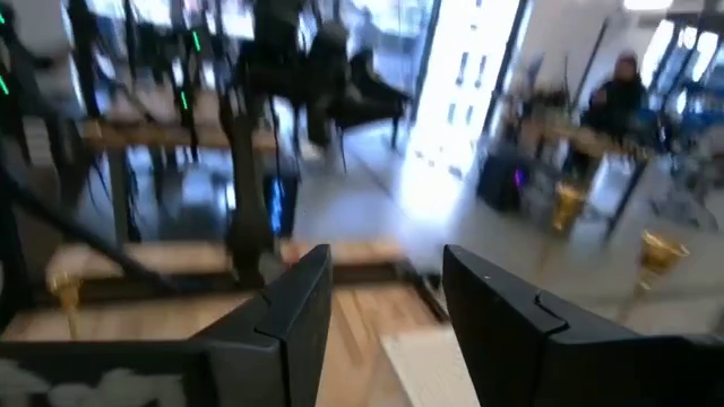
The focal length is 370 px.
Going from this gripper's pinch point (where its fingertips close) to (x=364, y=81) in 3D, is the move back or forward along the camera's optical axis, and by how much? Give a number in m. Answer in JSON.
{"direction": "forward", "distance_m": 0.362}

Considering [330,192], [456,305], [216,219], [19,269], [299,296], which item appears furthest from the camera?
[330,192]

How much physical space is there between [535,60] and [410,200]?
2.58 meters

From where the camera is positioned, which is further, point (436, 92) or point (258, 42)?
point (436, 92)

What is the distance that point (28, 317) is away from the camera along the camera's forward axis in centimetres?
59.3

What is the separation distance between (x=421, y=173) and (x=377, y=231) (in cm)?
164.6

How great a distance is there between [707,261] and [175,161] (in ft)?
15.65

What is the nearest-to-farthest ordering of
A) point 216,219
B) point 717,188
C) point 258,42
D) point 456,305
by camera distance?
point 456,305 < point 258,42 < point 216,219 < point 717,188

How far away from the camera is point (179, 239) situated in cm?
226.3

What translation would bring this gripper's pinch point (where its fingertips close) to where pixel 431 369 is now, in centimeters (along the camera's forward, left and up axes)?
(34.9, -7.9, -19.4)

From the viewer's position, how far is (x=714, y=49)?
3773mm

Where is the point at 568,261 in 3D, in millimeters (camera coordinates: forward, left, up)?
(2874, -1645, -491)

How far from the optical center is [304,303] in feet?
0.23

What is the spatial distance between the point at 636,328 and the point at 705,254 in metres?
1.95

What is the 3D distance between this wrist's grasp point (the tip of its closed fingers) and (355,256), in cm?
81.1

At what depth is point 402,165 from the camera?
446.3cm

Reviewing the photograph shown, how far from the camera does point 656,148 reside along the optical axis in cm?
319.0

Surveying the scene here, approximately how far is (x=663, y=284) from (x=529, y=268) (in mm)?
1096

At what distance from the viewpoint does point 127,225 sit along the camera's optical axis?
1.65m

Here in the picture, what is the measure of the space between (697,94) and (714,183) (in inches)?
39.30

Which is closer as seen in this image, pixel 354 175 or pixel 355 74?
pixel 355 74

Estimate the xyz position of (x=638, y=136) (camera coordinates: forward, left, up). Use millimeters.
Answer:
(3223, -2476, 561)

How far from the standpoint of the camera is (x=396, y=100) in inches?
18.07

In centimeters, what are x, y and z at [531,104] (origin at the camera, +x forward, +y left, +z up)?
(382.4, -179.4, 99.4)

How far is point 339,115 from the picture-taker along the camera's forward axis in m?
0.43

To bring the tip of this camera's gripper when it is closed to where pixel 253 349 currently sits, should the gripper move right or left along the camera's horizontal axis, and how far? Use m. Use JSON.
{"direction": "left", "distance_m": 0.026}

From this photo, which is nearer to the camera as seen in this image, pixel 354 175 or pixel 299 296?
pixel 299 296
